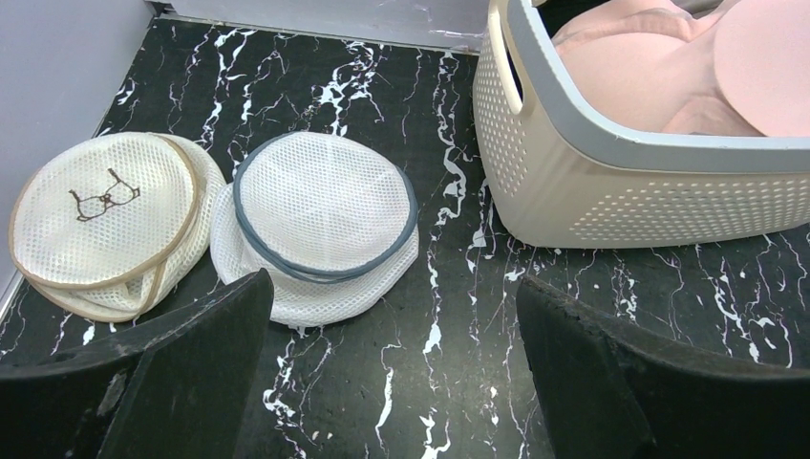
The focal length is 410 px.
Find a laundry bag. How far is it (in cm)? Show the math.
Pixel: (111, 215)
Edges: (44, 296), (187, 139)
Size in pixels = √((187 - 44)² + (296 - 139)²) = 212 px
Physical size ≈ 18.8 cm
Depth = focal length × physical size / size in pixels = 410 × 18.8 / 212 = 36.4 cm
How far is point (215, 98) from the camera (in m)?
0.47
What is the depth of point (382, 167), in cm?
40.7
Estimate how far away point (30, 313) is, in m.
0.37
